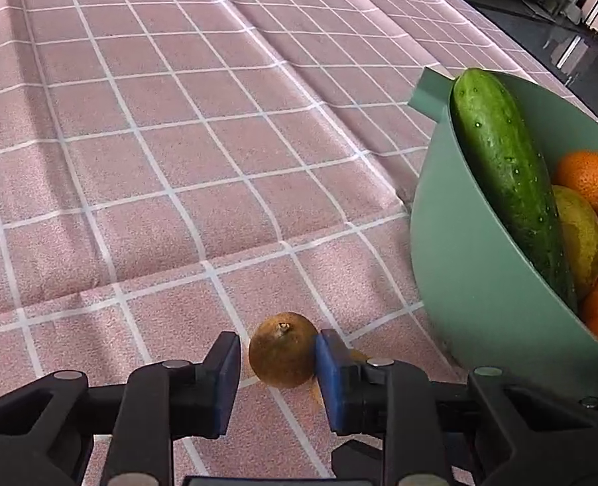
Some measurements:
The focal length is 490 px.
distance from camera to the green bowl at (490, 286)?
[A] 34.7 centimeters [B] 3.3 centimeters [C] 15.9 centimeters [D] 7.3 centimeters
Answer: C
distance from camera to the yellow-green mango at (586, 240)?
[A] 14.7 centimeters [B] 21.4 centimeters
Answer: B
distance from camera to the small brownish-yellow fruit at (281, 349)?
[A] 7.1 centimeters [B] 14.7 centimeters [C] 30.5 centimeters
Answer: B
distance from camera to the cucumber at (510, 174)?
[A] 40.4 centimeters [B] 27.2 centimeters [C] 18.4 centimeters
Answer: C
